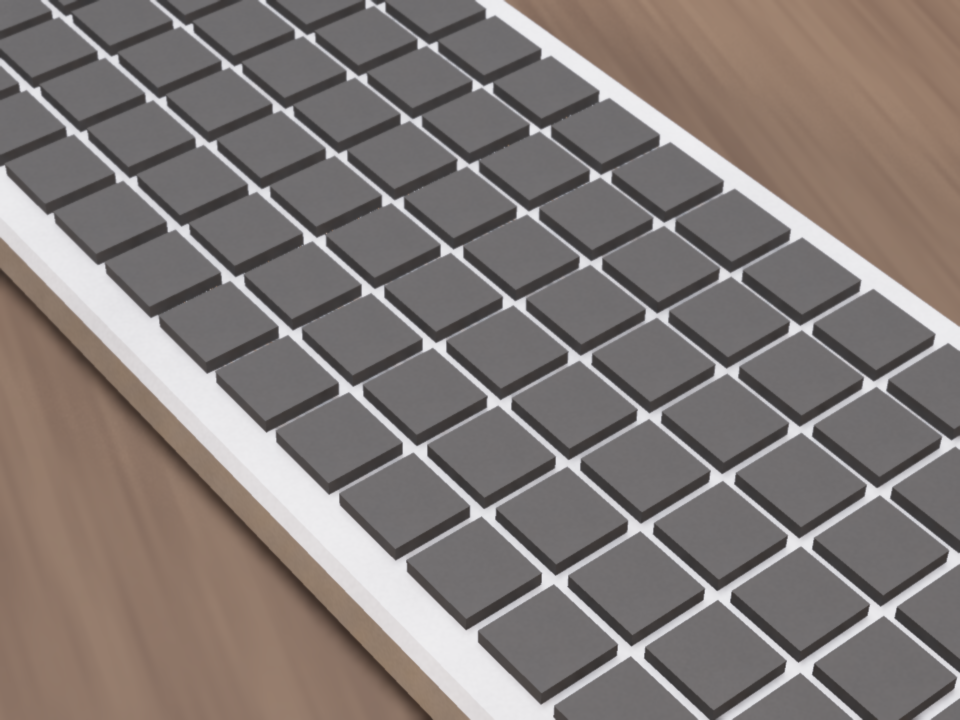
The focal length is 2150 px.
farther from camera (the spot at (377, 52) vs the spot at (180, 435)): The spot at (377, 52).
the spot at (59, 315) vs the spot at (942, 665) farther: The spot at (59, 315).
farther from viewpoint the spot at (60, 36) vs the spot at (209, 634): The spot at (60, 36).
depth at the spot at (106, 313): 403 millimeters.
